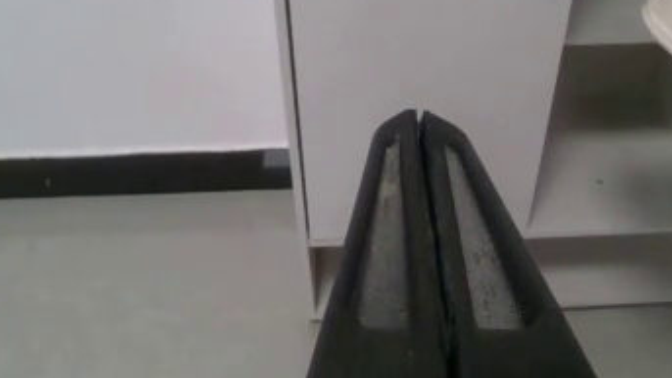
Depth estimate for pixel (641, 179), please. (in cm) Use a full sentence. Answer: The distance from the camera to pixel (641, 179) comes out to 63.5cm.
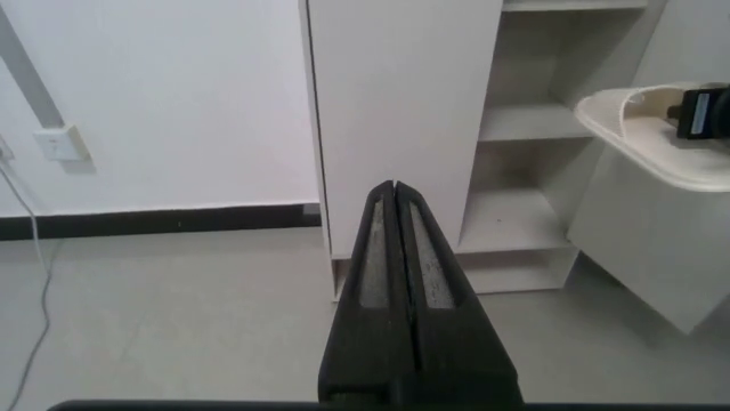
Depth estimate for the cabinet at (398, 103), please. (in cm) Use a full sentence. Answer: The distance from the camera to the cabinet at (398, 103) comes out to 44.2cm.
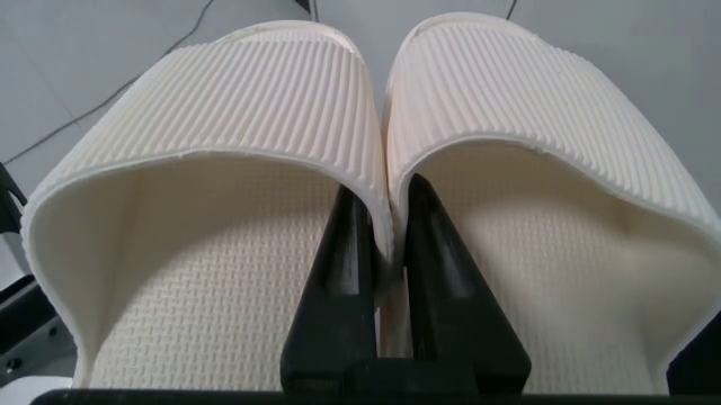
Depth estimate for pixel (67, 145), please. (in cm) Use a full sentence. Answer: The distance from the camera to pixel (67, 145) comes out to 86.1cm.
